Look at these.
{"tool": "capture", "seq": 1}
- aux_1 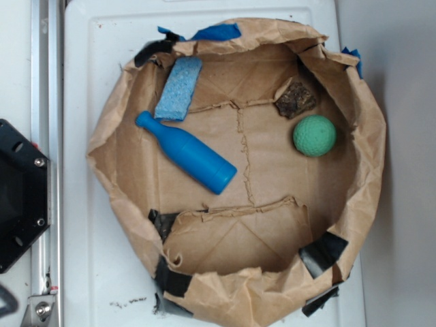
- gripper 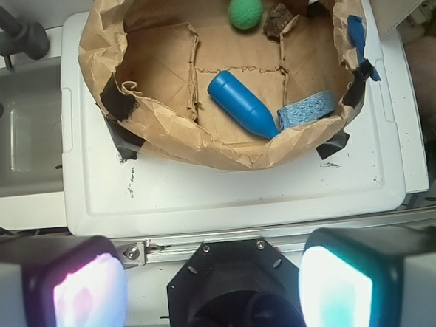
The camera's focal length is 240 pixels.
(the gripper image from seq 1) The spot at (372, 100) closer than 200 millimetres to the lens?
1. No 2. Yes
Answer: 1
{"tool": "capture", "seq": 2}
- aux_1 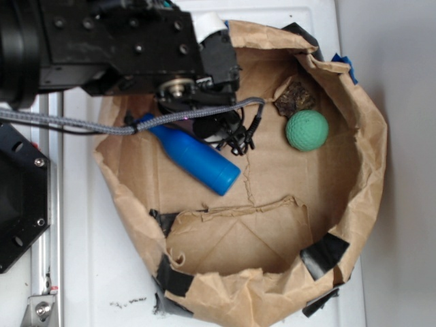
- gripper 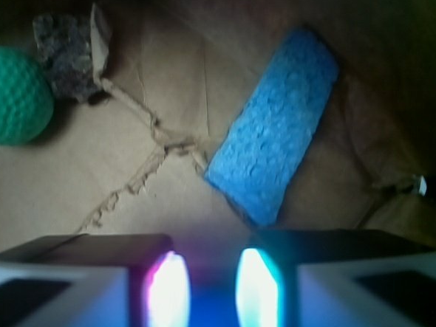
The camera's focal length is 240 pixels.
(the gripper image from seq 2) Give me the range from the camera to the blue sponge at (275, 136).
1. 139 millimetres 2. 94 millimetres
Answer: 2
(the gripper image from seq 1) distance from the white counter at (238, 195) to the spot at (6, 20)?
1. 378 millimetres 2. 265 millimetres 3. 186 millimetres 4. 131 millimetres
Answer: 1
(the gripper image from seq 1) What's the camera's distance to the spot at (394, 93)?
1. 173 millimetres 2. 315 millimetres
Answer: 2
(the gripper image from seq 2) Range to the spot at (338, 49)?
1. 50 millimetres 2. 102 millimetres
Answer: 2
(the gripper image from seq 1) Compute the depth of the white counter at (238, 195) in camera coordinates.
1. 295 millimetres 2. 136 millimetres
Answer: 1
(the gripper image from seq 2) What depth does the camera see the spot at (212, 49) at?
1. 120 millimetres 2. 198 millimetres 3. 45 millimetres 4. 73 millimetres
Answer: 1
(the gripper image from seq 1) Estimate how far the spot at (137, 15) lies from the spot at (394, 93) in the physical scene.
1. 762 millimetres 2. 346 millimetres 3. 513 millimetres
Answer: 2
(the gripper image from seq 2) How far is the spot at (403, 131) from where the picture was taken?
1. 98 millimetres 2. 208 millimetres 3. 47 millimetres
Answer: 1
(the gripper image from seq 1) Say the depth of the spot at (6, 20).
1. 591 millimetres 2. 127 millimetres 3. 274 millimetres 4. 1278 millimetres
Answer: 3
